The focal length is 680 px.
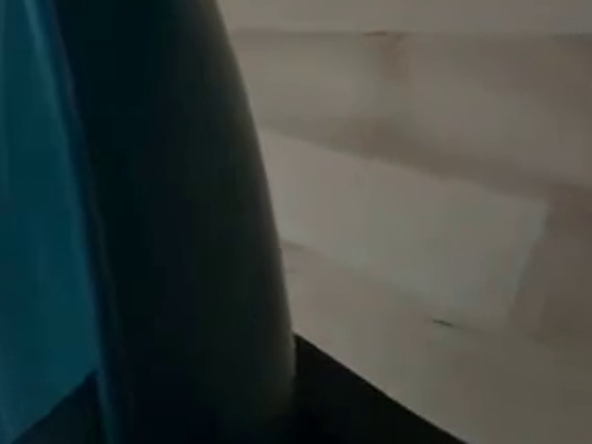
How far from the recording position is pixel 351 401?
0.076m

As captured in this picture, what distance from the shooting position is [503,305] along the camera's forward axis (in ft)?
0.732

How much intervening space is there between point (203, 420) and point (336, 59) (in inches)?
9.93

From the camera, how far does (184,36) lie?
0.250ft

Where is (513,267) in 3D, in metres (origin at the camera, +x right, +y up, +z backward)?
(0.065, -0.014, -0.224)

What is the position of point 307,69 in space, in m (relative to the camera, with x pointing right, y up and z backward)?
(0.004, 0.069, -0.313)

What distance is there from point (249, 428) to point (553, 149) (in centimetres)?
18.0

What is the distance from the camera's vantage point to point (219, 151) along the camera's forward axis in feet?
0.248

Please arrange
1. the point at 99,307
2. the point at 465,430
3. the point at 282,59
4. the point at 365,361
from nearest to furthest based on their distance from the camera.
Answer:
the point at 99,307
the point at 465,430
the point at 365,361
the point at 282,59

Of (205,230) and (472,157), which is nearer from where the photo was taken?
(205,230)

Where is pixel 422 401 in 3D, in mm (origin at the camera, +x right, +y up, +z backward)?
(40, -59, -234)

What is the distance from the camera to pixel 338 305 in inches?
10.55

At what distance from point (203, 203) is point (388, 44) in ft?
0.738

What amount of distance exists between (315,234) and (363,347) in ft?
0.173

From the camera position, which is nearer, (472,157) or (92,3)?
(92,3)

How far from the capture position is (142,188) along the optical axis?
0.222 feet

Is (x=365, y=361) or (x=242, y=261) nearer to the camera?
(x=242, y=261)

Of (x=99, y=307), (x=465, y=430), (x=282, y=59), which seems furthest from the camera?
(x=282, y=59)

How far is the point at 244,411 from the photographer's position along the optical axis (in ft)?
0.229

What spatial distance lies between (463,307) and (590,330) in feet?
0.127

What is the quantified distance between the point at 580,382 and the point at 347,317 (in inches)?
3.31

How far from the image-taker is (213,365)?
6.8cm

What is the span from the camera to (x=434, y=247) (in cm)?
24.5
